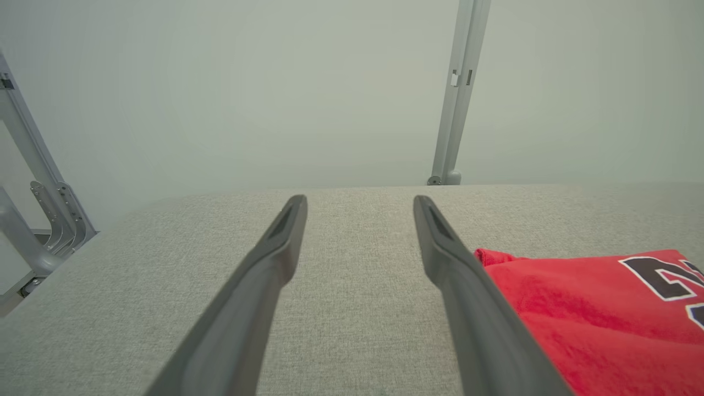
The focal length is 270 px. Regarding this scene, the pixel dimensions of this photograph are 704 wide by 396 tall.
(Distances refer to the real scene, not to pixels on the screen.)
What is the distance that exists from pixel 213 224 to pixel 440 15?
0.579 m

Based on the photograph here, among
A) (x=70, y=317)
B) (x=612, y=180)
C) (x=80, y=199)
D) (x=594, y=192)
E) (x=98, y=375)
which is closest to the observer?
(x=98, y=375)

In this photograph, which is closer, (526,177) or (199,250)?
(199,250)

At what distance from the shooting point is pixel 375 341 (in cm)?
19.2

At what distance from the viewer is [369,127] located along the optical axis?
25.66 inches

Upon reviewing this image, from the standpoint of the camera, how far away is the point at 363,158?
0.690 m

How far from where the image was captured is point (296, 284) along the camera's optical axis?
9.29 inches

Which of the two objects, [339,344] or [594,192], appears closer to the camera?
[339,344]

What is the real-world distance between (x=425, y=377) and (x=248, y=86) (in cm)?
61.5

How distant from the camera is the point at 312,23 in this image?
54.1 centimetres

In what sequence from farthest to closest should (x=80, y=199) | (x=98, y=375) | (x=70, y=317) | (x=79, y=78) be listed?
1. (x=80, y=199)
2. (x=79, y=78)
3. (x=70, y=317)
4. (x=98, y=375)

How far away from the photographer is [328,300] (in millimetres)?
222

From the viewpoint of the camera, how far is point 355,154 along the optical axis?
0.683 m

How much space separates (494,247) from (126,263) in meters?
0.380

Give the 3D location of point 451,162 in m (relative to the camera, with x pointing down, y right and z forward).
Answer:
(-0.073, 0.265, 0.721)

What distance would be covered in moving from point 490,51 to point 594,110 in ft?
1.098

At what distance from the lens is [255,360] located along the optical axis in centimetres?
6.2

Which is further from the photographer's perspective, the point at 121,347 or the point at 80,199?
the point at 80,199

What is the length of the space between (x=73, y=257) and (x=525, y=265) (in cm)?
46.7

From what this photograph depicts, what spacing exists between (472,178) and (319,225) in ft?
1.917

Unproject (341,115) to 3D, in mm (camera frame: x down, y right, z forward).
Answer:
(-177, -28, 634)

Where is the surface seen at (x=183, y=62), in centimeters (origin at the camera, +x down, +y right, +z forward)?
(-27.3, -36.2, 55.9)

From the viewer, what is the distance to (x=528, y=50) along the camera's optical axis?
1.951 feet
